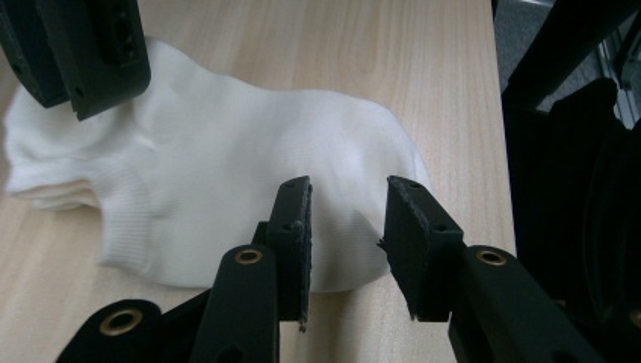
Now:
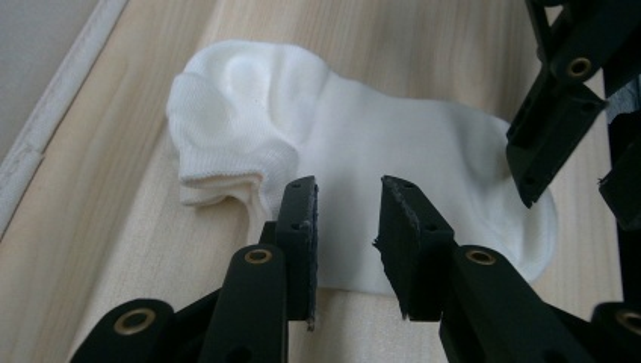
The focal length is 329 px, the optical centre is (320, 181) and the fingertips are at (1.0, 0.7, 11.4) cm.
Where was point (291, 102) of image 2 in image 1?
[151, 101]
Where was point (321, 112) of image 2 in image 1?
[185, 109]
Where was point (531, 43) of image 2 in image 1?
[424, 29]
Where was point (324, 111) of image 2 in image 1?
[189, 108]
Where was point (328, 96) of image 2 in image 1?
[194, 92]
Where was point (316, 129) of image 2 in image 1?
[182, 127]
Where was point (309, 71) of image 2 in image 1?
[170, 67]
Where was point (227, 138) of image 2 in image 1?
[73, 146]
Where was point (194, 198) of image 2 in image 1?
[40, 206]
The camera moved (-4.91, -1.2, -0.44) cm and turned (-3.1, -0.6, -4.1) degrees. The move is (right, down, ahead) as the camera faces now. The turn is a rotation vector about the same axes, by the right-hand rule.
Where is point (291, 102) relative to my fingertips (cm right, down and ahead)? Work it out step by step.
Same point in image 1: (151, 101)
Lens distortion: small
With the camera's turn undone = (151, 101) rotated by (3.1, 0.6, 4.1) degrees = (160, 70)
Disparity in x = 160 - 291 = -131 px
Pixels from centre = 160 - 320 = -160 px
Depth = (focal length * move right - pixels from centre * move ahead) / disparity = (329 * (-4.91) - (-160) * (-0.44)) / (-131) = (-1615.39 - 70.4) / (-131) = -1685.79 / (-131) = 12.9 cm
Right of the camera = (x - centre x) * depth / focal length = (291 - 320) * 12.9 / 329 = -1.1 cm
Down from the camera = (y - centre y) * depth / focal length = (102 - 181) * 12.9 / 329 = -3.1 cm
From the fingertips = (right, down, depth) - fingertips = (-1.1, -3.1, 12.9) - (1.0, 0.7, 11.4) = (-2.1, -3.8, 1.5) cm
Between the fingers? no
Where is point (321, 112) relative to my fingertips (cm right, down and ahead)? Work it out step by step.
Same point in image 1: (185, 109)
Lens distortion: small
With the camera's turn undone = (185, 109) rotated by (3.1, 0.6, 4.1) degrees = (193, 81)
Disparity in x = 193 - 321 = -128 px
Pixels from centre = 193 - 320 = -127 px
Depth = (focal length * move right - pixels from centre * move ahead) / disparity = (329 * (-4.91) - (-127) * (-0.44)) / (-128) = (-1615.39 - 55.88) / (-128) = -1671.27 / (-128) = 13.1 cm
Right of the camera = (x - centre x) * depth / focal length = (321 - 320) * 13.1 / 329 = 0.0 cm
Down from the camera = (y - centre y) * depth / focal length = (112 - 181) * 13.1 / 329 = -2.7 cm
From the fingertips = (right, down, depth) - fingertips = (0.0, -2.7, 13.1) - (1.0, 0.7, 11.4) = (-1.0, -3.4, 1.7) cm
Between the fingers? no
